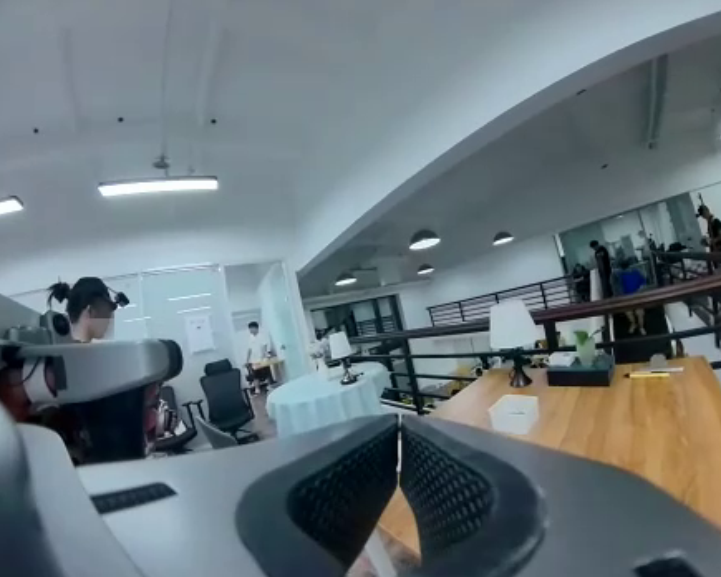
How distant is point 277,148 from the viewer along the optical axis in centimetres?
316.3

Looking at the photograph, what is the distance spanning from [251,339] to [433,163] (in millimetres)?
5545

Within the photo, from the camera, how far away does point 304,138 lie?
10.026 feet

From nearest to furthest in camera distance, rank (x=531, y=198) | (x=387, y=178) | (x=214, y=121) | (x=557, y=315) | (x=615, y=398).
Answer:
(x=615, y=398)
(x=557, y=315)
(x=387, y=178)
(x=214, y=121)
(x=531, y=198)

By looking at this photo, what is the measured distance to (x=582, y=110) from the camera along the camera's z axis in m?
2.43

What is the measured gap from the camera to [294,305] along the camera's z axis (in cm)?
393.0

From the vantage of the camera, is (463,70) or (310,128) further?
(310,128)

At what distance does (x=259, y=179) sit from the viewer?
3.68 metres

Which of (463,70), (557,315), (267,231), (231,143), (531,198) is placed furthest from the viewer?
(531,198)

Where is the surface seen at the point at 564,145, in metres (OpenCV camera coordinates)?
(3.586, -2.697, 3.290)

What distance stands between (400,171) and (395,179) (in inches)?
3.29

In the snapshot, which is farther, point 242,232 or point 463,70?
point 242,232

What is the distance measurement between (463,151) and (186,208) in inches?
152.90

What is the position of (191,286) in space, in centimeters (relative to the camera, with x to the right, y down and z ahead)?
(-236.4, -4.5, 327.2)

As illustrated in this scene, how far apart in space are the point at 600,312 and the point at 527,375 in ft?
1.68

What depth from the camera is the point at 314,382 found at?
2.10m

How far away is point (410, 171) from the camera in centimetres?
183.5

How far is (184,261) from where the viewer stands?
10.625 feet

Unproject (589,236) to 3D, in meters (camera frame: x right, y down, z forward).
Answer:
(5.126, -1.259, 4.227)

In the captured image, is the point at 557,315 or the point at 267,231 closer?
the point at 557,315

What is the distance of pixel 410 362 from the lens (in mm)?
2171

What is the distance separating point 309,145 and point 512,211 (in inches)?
185.71

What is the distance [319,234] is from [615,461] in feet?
11.12
